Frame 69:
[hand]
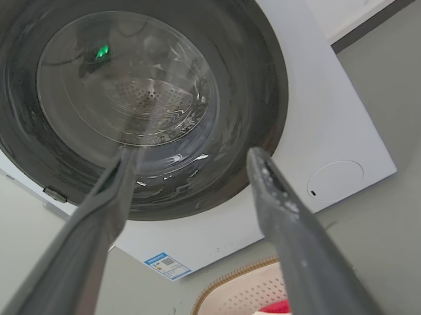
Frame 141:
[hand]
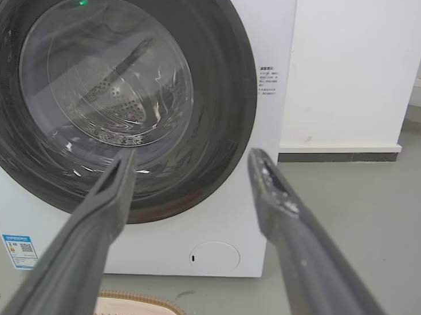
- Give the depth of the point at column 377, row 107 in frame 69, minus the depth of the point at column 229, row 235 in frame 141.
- 152 mm
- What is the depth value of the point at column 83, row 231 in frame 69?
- 75 mm
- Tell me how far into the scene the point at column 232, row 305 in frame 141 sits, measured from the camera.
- 666 mm
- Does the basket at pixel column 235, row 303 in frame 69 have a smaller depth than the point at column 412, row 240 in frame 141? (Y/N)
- Y
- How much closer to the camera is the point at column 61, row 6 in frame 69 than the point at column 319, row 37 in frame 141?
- 620 mm
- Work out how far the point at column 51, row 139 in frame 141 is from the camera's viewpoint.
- 505 mm
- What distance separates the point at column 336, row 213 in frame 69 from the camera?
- 668 mm
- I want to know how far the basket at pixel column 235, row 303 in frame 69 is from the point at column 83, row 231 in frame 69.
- 568 mm
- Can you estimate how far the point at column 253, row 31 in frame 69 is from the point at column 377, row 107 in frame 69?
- 582 mm
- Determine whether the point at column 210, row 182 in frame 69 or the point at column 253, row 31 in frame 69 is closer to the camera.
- the point at column 253, row 31 in frame 69
